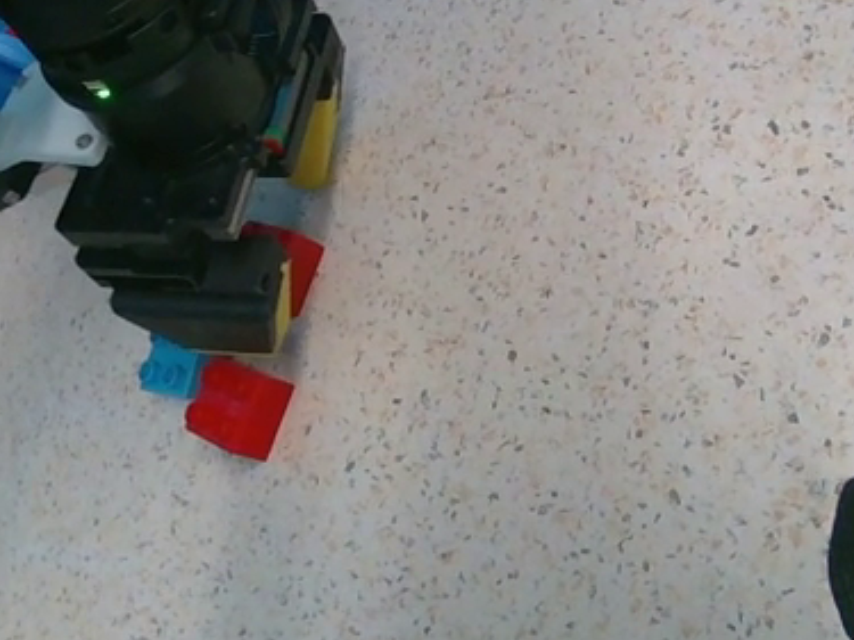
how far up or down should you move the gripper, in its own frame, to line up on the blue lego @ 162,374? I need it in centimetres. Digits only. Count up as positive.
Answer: -15.6
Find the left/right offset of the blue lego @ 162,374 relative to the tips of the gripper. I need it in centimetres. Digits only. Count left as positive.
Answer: +10.2
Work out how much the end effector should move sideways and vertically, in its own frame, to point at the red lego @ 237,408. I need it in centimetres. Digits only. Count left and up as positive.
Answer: [+6.5, -15.0]
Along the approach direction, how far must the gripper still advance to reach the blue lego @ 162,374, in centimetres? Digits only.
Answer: 22.6
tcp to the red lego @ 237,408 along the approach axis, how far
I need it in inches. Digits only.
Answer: 7.8
